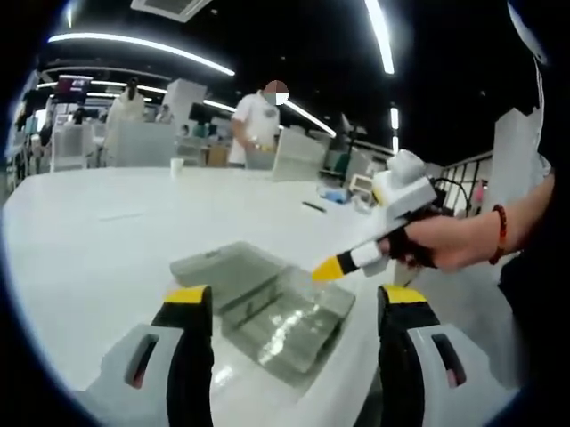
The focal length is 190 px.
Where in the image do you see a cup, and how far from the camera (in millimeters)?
(175, 165), 770 millimeters

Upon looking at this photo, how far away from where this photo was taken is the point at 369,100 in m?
3.583

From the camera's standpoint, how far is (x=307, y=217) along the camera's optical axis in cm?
70.6

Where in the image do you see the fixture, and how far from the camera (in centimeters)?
(276, 307), 25.9 centimeters

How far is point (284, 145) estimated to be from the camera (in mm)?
1213

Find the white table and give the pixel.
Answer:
(98,240)

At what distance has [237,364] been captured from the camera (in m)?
0.150

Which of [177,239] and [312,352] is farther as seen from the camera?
[177,239]

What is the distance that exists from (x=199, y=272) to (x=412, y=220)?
298 millimetres

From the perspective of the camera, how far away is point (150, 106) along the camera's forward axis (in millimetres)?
3440

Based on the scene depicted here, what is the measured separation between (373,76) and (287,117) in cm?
287.3

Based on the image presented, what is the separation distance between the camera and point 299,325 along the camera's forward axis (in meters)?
0.234

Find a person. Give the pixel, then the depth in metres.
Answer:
[256,126], 1.566 metres

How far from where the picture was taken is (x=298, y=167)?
145.2 cm

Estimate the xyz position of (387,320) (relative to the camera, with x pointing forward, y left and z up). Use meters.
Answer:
(0.073, -0.047, -0.056)

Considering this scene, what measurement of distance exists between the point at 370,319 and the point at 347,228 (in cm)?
46.4

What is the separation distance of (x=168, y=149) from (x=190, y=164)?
5.810ft

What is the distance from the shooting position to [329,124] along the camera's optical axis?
16.738 ft

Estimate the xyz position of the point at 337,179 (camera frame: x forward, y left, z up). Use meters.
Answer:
(2.070, -0.497, 0.317)

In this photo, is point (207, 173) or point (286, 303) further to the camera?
point (207, 173)

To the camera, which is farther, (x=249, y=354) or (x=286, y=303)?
(x=286, y=303)
